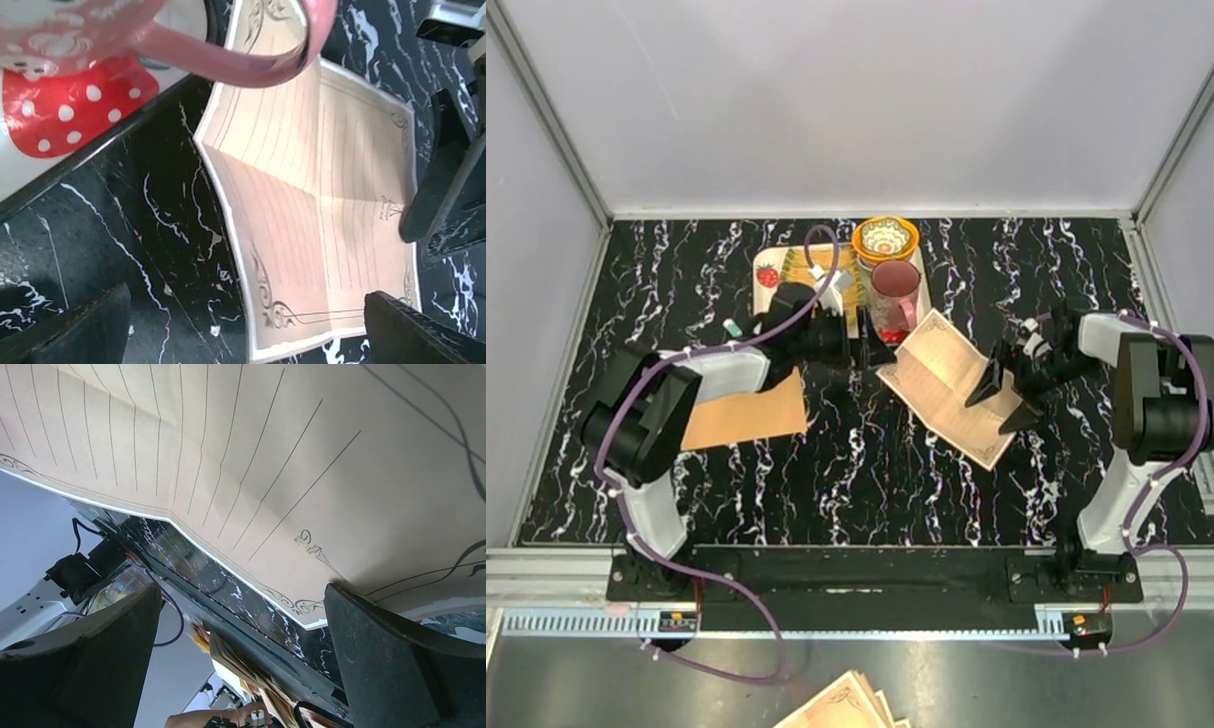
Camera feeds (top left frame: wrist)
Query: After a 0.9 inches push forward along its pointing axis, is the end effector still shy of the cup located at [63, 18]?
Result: Yes.
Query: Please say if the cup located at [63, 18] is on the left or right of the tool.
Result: Left.
